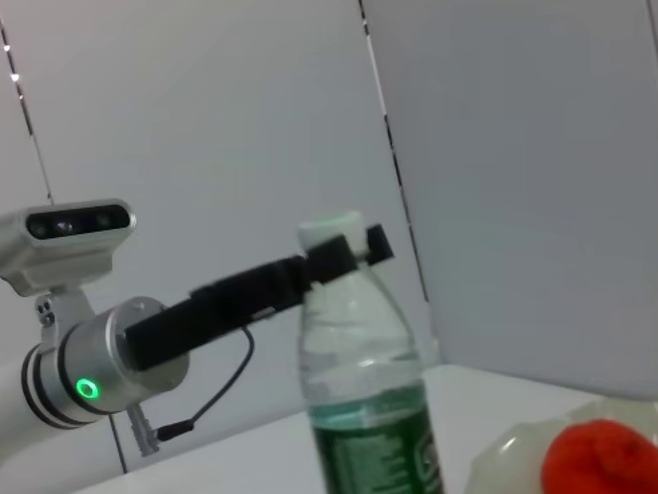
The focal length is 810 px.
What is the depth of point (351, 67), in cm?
96.4
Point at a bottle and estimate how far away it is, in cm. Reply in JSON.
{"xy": [360, 367], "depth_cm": 41.0}
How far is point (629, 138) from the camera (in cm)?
67.4
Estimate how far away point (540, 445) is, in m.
0.55
